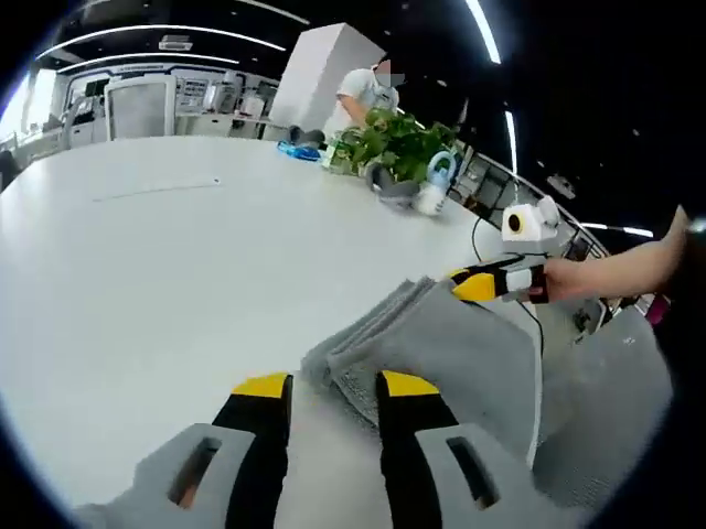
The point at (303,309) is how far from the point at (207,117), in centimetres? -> 268.5 centimeters
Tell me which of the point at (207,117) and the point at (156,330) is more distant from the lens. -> The point at (207,117)
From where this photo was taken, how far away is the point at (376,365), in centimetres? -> 13.7 centimeters
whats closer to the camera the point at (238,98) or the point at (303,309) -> The point at (303,309)
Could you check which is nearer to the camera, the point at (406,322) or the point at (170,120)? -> The point at (406,322)
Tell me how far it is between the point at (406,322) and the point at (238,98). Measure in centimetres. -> 375.6 centimeters
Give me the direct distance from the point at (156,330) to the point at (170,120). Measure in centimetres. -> 101.9 centimeters
